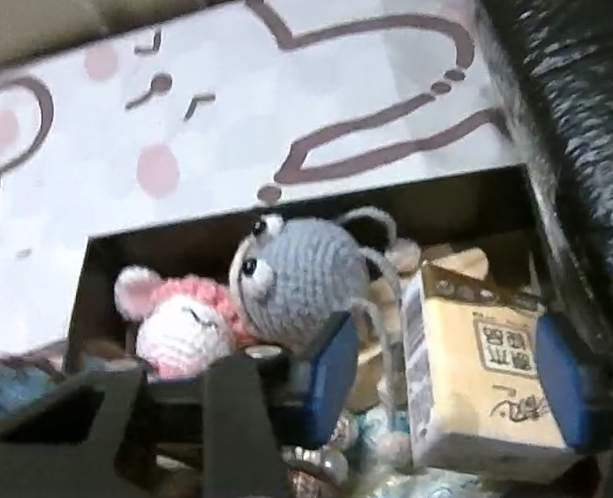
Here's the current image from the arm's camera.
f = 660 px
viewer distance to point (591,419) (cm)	8.7
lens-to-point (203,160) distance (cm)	38.2
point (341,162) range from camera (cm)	35.2
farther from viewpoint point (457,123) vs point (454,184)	point (457,123)
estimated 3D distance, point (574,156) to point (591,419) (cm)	16.4
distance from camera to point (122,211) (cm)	37.9
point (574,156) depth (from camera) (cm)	22.8
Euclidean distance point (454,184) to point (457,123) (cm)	10.6
